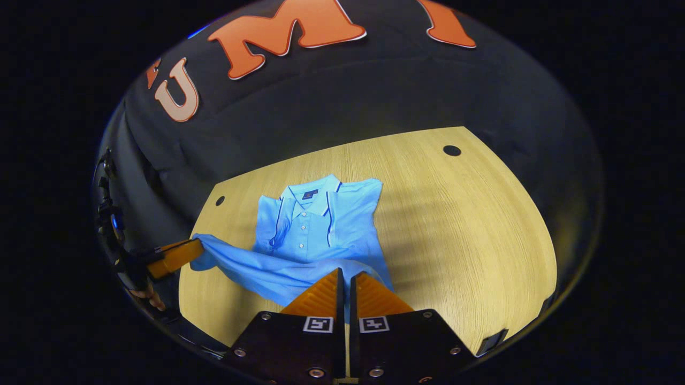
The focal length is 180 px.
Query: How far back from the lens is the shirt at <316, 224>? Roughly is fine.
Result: approx. 36 cm
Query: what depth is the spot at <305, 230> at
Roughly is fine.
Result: approx. 35 cm
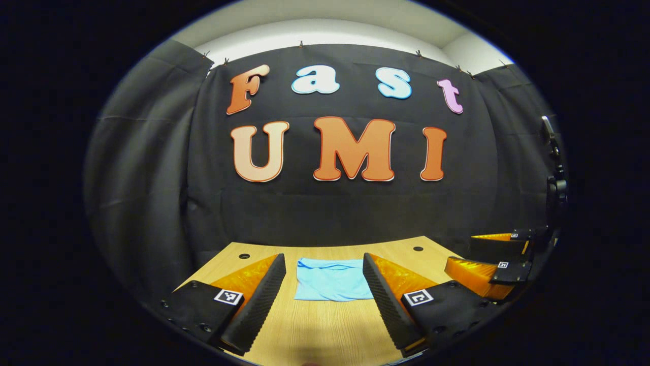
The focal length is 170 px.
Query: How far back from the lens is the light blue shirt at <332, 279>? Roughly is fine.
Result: approx. 49 cm
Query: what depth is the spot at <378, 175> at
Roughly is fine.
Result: approx. 69 cm
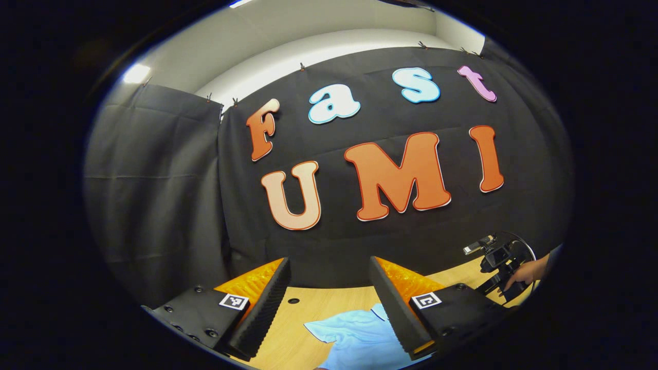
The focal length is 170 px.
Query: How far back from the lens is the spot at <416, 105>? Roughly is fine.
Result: approx. 51 cm
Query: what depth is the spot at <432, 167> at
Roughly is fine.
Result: approx. 50 cm
